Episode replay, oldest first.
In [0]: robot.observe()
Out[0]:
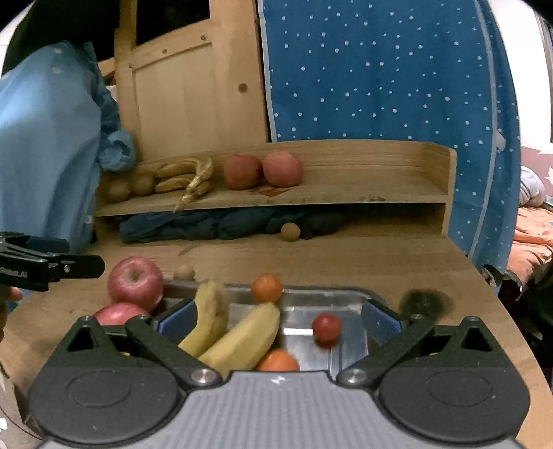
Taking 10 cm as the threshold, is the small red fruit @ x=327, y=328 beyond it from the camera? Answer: yes
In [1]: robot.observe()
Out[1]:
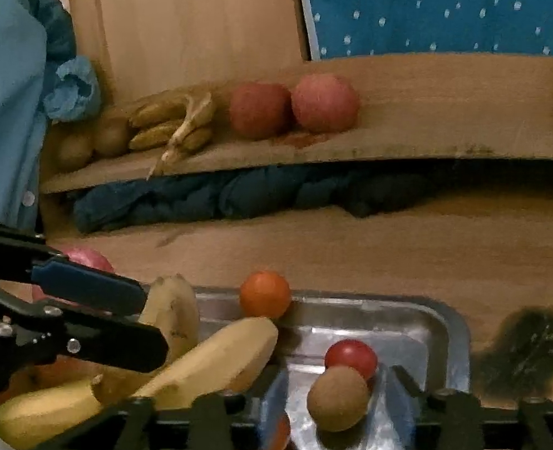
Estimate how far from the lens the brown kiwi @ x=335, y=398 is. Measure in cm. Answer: about 16.1 cm
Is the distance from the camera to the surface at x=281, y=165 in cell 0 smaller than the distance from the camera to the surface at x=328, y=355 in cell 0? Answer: no
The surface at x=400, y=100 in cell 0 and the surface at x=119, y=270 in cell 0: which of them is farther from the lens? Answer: the surface at x=400, y=100 in cell 0
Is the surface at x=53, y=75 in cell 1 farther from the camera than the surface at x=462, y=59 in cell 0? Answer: yes
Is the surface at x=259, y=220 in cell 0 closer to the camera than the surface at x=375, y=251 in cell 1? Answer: no
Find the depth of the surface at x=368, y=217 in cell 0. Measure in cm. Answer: about 43.7 cm
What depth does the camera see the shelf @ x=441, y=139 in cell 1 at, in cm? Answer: about 33.2 cm
